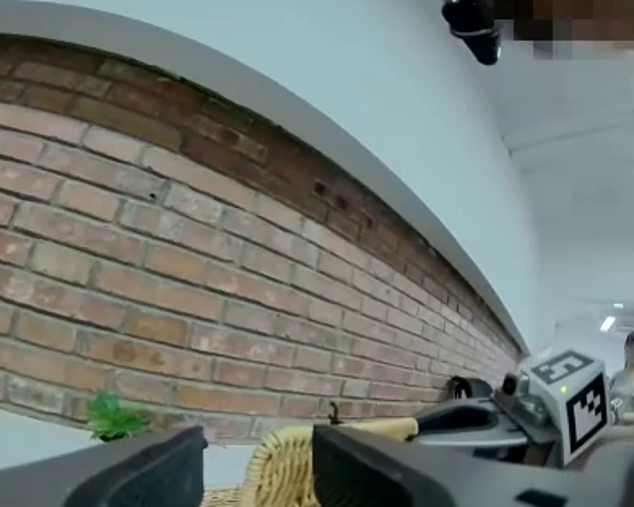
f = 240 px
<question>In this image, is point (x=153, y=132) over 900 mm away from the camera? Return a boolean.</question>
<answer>False</answer>
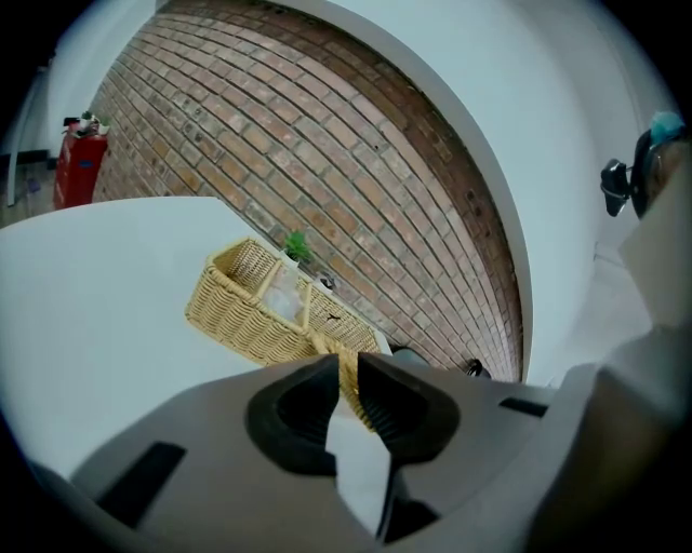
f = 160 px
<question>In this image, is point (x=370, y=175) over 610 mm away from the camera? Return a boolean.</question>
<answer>False</answer>
